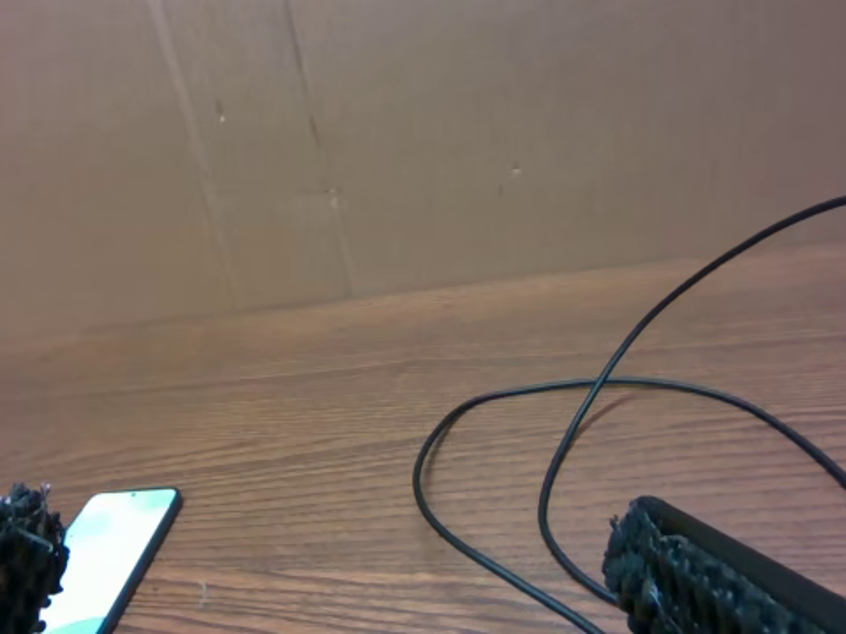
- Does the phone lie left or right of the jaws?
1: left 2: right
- 1
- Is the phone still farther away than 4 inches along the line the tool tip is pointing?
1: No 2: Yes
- 2
